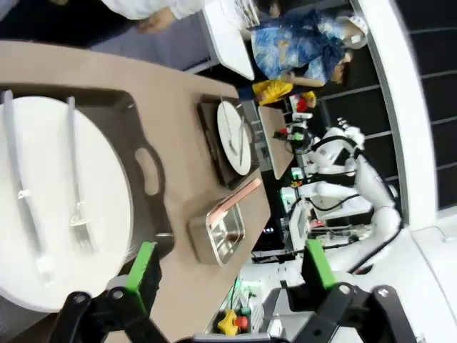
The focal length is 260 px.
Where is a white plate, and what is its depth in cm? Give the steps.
Position in the image: (229, 121)
Edge pixels: (224, 101), (244, 174)
Apparent size = √((244 − 224)² + (174 − 101)²) = 76 px
Physical size ≈ 25.8 cm
Depth = focal length × physical size / apparent size = 260 × 25.8 / 76 = 88.3 cm
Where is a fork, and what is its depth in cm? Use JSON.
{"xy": [78, 223], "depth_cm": 28.8}
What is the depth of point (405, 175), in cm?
362.2
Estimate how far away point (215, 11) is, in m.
1.11
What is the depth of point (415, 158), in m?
3.49
